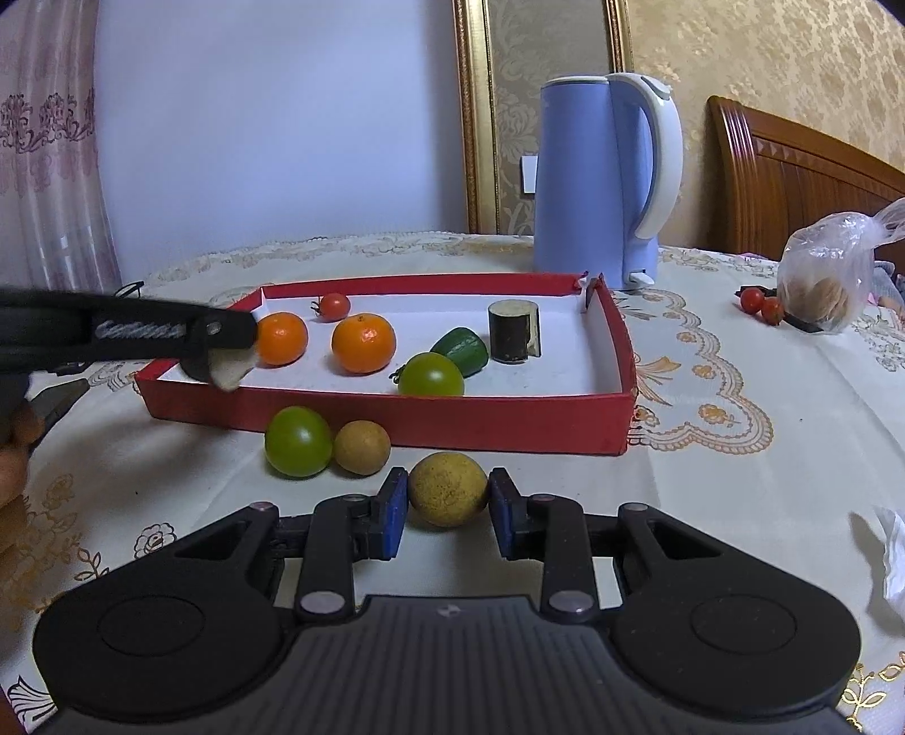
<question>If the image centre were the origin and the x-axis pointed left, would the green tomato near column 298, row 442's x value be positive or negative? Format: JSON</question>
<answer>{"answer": "positive"}</answer>
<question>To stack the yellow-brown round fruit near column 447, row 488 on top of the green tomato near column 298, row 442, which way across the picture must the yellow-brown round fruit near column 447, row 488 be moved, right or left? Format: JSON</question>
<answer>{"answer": "left"}</answer>
